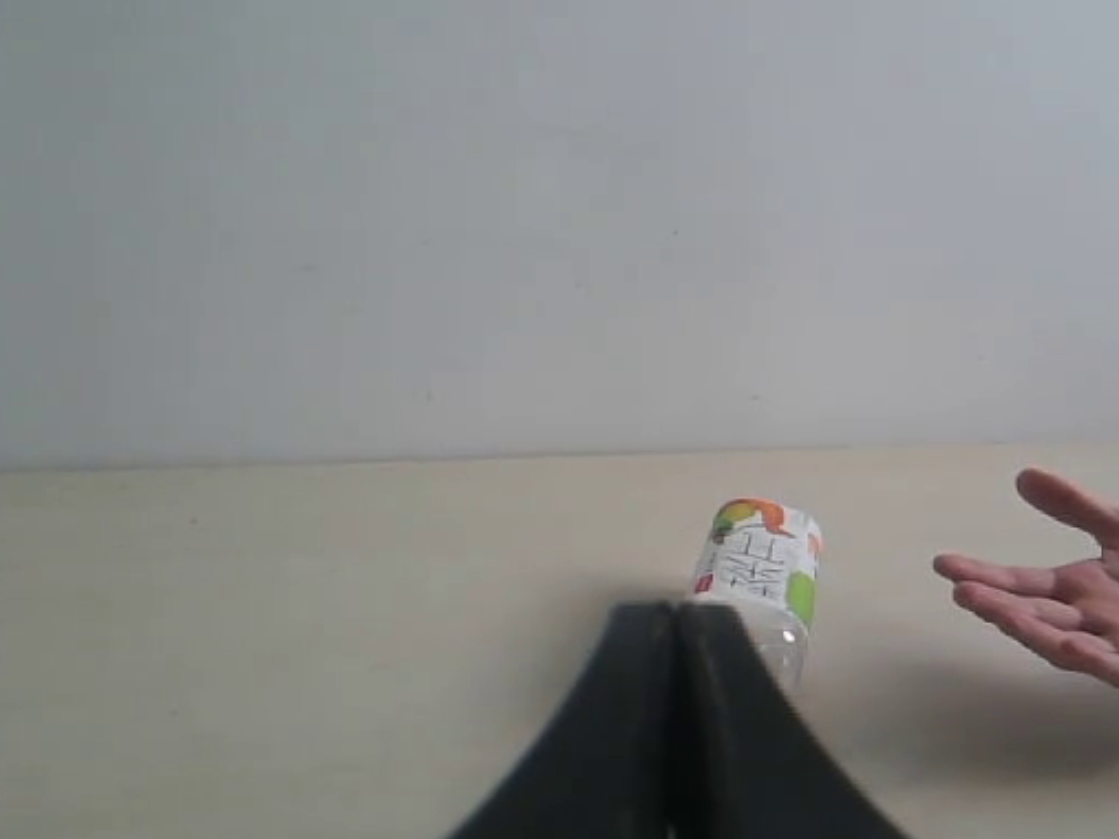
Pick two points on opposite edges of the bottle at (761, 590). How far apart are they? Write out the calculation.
Physical size ≈ 5.6 cm
Edge pixels: (697, 574), (812, 603)
Apparent size = sqrt((812 - 697)^2 + (603 - 574)^2) = 119 px
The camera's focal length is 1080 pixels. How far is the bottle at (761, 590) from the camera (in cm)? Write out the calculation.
Distance = focal length * physical size / apparent size = 1080 * 5.6 / 119 = 50.8 cm
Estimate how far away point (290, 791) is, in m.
0.414
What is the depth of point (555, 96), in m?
0.638
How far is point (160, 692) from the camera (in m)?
0.452
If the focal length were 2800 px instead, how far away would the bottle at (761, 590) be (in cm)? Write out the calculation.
Distance = focal length * physical size / apparent size = 2800 * 5.6 / 119 = 131.8 cm
